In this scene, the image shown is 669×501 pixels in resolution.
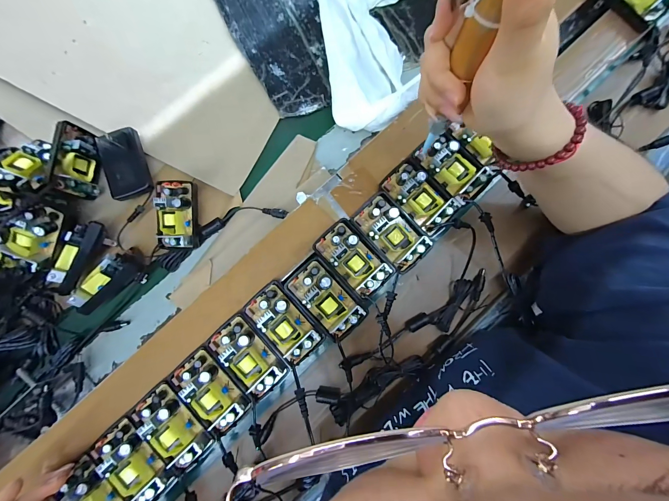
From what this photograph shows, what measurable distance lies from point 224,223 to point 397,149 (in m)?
0.23

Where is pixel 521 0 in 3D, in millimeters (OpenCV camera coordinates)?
(79, -105, 120)

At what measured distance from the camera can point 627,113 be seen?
0.38 metres

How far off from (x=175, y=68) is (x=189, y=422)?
431mm

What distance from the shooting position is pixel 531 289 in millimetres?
335

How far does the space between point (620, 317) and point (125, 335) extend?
0.48 meters

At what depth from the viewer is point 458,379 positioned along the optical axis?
273 millimetres

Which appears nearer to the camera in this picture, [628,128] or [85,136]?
[85,136]

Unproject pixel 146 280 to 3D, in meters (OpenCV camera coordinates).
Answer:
(-0.235, 0.037, 0.358)

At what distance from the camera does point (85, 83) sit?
14.65 inches

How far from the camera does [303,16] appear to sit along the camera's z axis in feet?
1.26

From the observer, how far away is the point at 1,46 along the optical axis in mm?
345

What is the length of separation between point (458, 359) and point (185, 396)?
0.884ft

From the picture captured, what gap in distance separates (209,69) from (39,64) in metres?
0.20

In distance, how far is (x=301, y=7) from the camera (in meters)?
0.39

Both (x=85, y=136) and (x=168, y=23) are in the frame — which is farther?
(x=168, y=23)

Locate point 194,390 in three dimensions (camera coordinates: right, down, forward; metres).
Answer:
(-0.133, 0.133, 0.273)

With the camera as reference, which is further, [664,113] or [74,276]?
[664,113]

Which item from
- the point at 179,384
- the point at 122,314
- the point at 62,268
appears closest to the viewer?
the point at 179,384

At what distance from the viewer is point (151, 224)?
370mm

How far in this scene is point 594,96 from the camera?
0.38m

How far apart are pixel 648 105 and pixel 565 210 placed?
259 mm

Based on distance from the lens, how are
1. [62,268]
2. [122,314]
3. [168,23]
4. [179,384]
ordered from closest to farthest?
[179,384] → [62,268] → [122,314] → [168,23]
